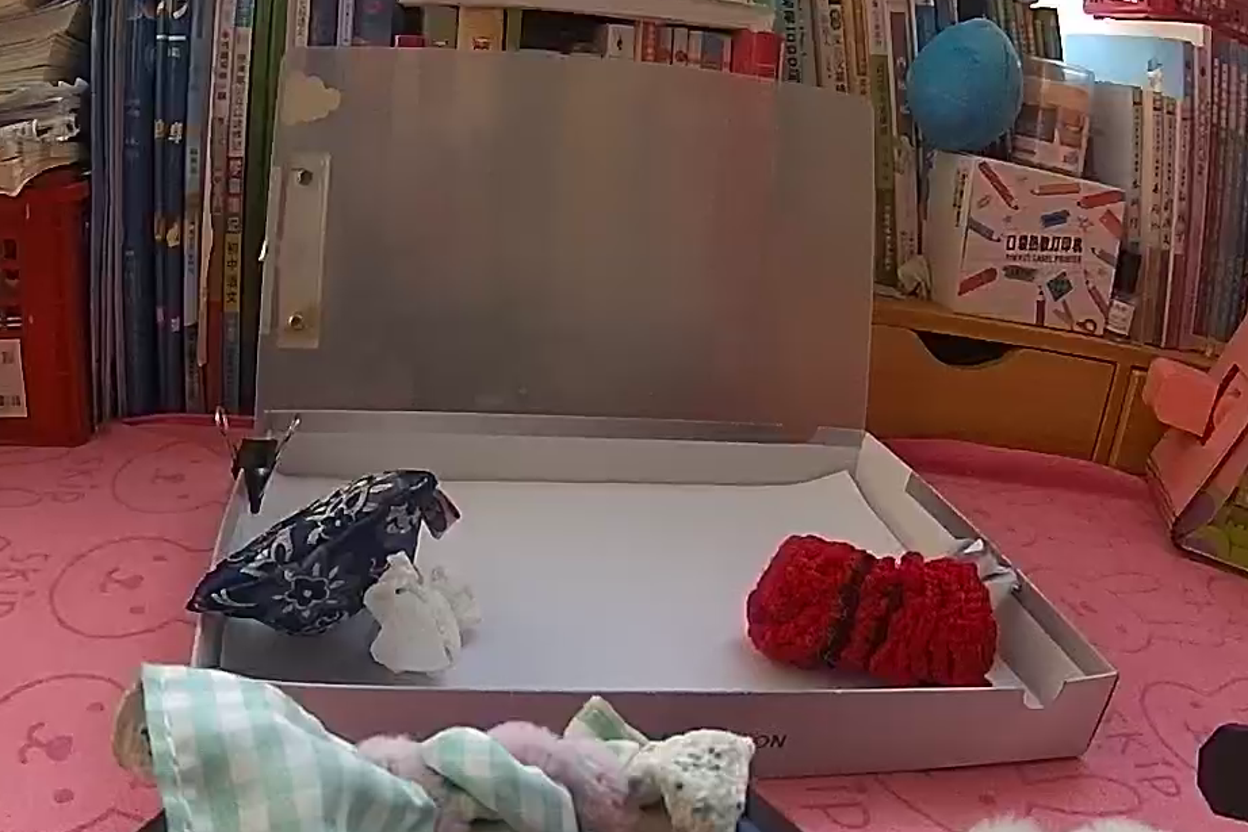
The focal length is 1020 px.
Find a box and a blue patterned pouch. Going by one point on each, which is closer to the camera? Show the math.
Box: pixel (1021, 242), depth ≈ 51.3 cm
Blue patterned pouch: pixel (307, 572), depth ≈ 28.3 cm
Comparison: 28.3 < 51.3
Answer: blue patterned pouch
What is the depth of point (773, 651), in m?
0.333
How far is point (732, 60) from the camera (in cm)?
48.7
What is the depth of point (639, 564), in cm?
40.4
